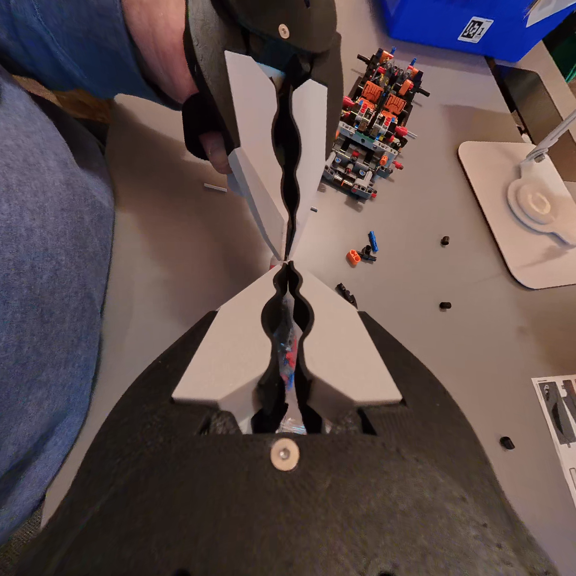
the surface at (448, 299) camera distance	10.5 in
depth reading for the surface at (80, 328)	6.6 in
camera range to the surface at (224, 259)	9.3 in
the surface at (32, 71) depth from viewpoint	7.5 in
camera range to the surface at (410, 526)	1.6 in
